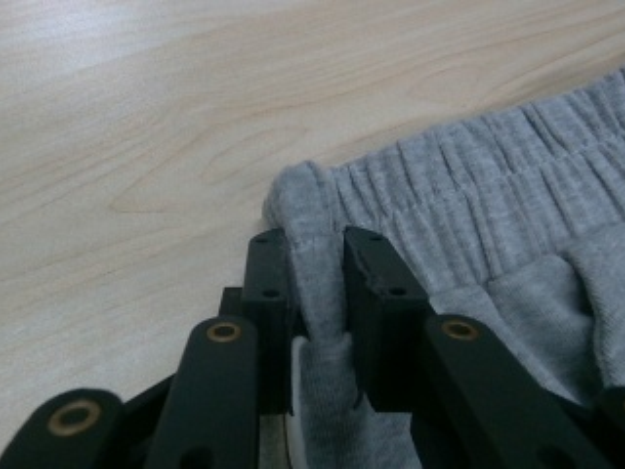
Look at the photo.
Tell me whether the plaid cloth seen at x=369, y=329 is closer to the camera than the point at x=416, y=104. There isn't a plaid cloth in this view.
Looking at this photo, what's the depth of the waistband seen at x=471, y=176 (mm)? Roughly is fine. It's 118 millimeters away.
